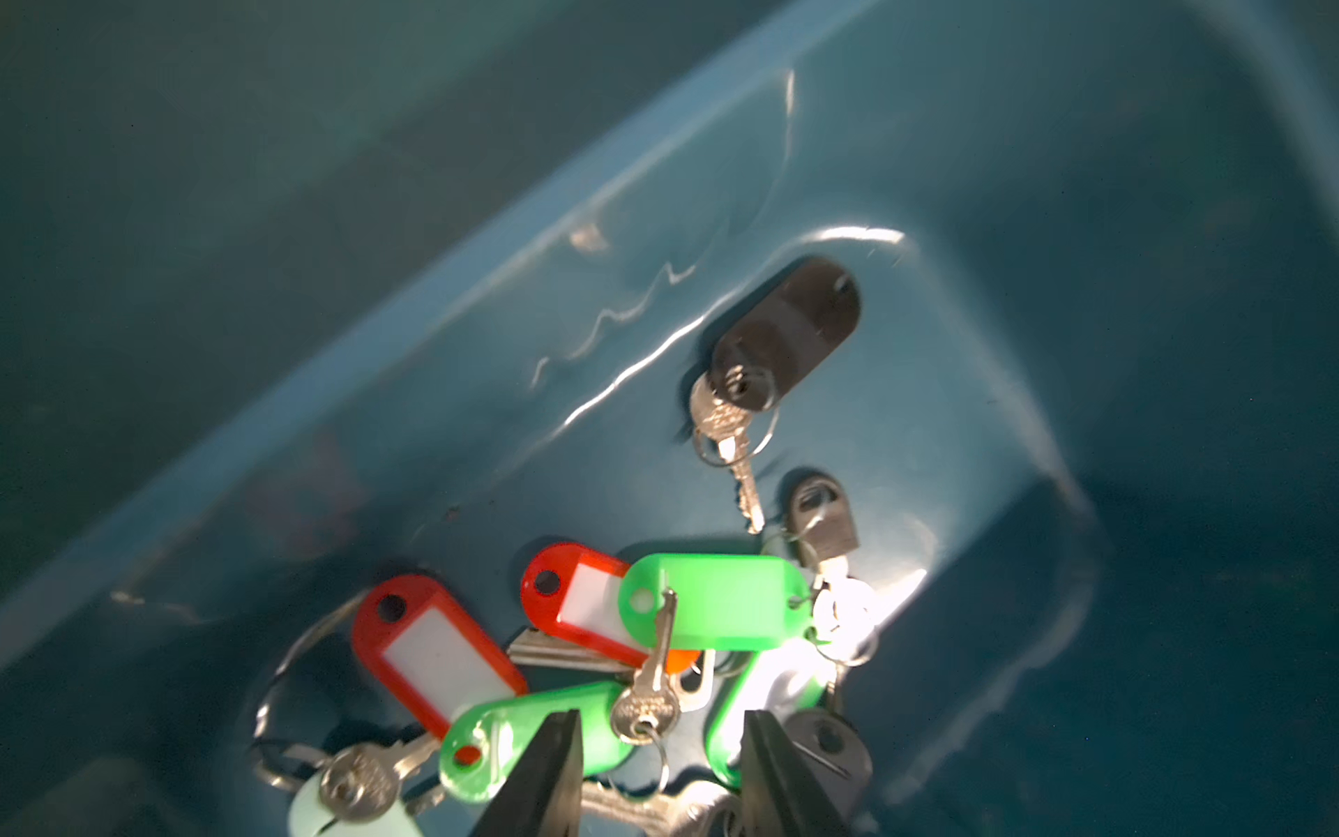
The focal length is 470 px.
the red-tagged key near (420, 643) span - 35mm.
